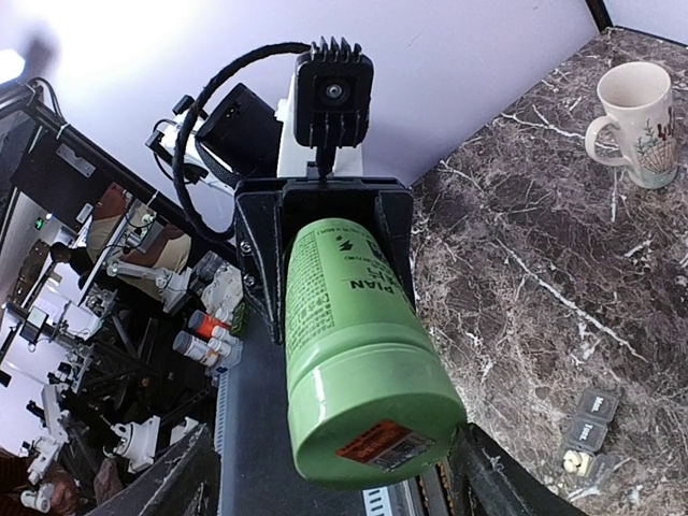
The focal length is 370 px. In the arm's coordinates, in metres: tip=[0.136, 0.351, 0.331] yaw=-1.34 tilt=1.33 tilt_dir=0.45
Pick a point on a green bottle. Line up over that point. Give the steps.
Green bottle: pixel (376, 409)
Going straight down, the gripper lands at: (334, 445)
Gap right in the image: about 0.020 m
Gap up in the image: about 0.003 m
Image right, in the arm's axes = (cos(yaw), sin(yaw)) = (cos(-1.34), sin(-1.34)) = (0.229, -0.973)
Image up, in the arm's axes = (-sin(yaw), cos(yaw)) = (0.973, 0.229)
Move = gap right * image right + gap up * image up = 0.020 * (0.229, -0.973) + 0.003 * (0.973, 0.229) = (0.007, -0.019) m
New position = tip + move = (0.136, 0.351) + (0.007, -0.019) = (0.143, 0.332) m
Length of the move = sqrt(0.007^2 + (-0.019)^2) = 0.02025 m
Lined up before moving (within 0.02 m)? 0.02025 >= 0.02, so no
